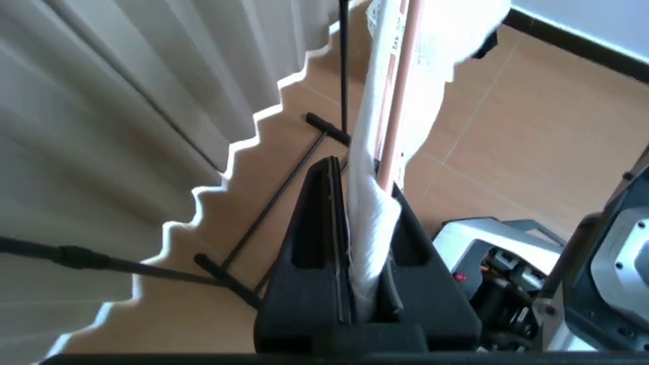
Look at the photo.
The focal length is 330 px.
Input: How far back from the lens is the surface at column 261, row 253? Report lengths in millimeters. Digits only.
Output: 1284
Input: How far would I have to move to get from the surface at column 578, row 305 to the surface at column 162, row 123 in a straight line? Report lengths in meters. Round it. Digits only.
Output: 0.99
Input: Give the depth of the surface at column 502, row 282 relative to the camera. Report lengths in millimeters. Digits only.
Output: 1004
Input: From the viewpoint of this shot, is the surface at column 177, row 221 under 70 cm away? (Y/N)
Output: N
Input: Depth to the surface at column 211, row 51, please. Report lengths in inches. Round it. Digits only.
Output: 37
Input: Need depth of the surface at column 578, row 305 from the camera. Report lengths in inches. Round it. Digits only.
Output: 15
